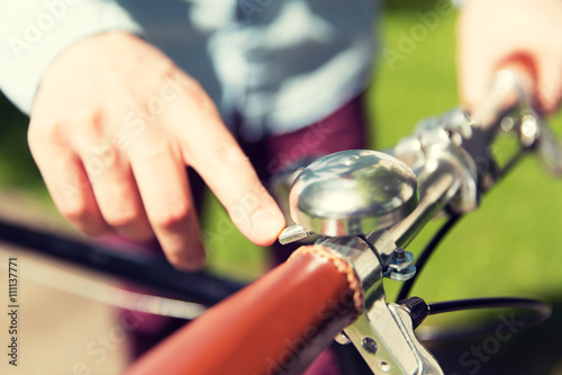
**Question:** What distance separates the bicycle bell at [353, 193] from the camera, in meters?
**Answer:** 0.383m

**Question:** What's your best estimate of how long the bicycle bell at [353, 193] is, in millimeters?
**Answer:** 54mm

